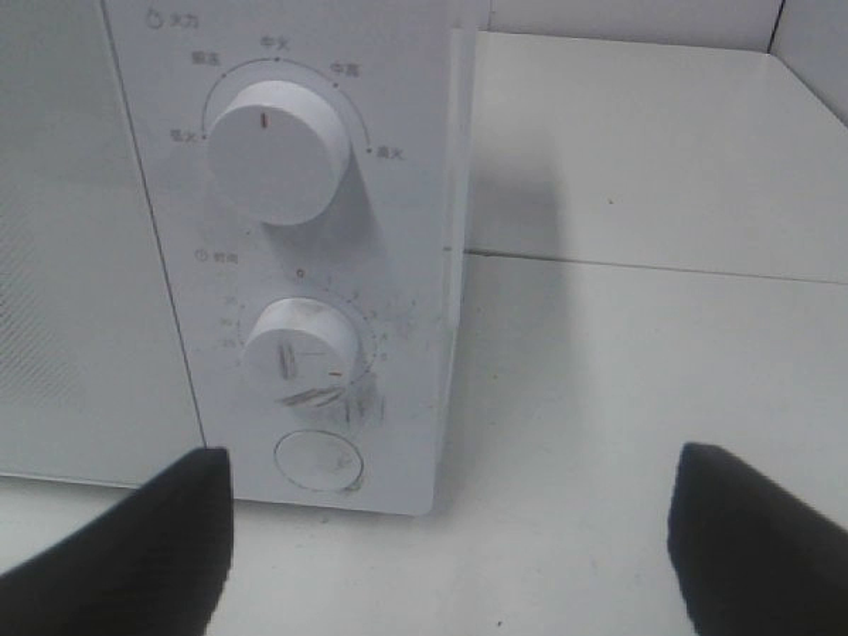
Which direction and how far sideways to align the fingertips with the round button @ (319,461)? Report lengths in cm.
Left by 5.1 centimeters.
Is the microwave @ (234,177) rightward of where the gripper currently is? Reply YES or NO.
NO.
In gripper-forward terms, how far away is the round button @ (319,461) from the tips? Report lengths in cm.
14.5 centimeters.
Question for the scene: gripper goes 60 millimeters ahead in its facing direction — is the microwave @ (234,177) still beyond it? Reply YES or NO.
YES.
